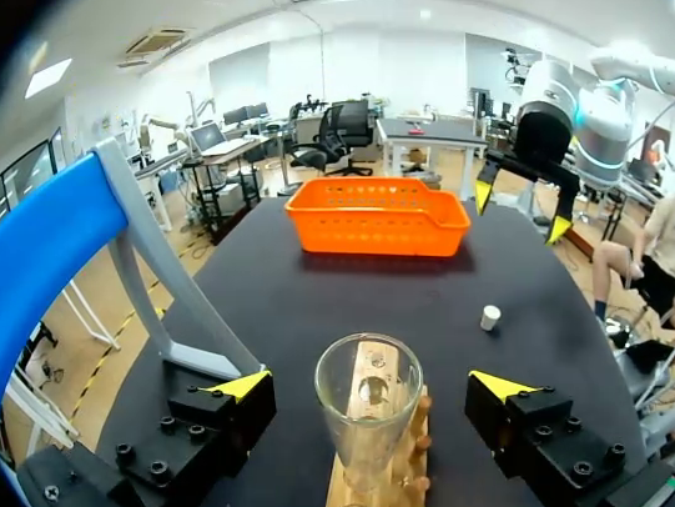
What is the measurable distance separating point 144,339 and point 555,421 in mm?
1869

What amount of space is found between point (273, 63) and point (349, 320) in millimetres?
5723

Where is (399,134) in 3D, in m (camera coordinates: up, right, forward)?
(0.784, 0.383, 1.569)

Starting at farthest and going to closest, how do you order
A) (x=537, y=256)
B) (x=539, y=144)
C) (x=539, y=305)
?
(x=537, y=256)
(x=539, y=305)
(x=539, y=144)

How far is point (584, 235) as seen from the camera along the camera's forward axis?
5.934 feet

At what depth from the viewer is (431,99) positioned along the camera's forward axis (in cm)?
406.0

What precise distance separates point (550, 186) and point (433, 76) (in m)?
2.795

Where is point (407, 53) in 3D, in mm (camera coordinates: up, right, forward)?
(3673, 1102, 3658)

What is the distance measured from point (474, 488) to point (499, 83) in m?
5.653

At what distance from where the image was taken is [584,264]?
1436mm

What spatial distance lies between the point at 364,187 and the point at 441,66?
4888 millimetres

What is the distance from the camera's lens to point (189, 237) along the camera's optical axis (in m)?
2.330

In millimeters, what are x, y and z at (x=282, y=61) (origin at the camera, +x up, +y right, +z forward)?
(3834, -1208, 4198)

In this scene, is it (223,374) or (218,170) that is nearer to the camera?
(223,374)

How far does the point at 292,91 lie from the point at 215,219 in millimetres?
3681

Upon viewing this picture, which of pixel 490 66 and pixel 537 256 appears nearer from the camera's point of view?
pixel 537 256

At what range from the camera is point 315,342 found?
0.302 meters

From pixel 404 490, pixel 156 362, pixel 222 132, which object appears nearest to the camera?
pixel 404 490

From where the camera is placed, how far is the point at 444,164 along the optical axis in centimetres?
360.6

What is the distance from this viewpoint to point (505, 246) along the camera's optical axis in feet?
1.416

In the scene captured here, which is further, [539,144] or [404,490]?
[539,144]

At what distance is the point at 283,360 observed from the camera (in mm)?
284

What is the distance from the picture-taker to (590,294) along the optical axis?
1.177m
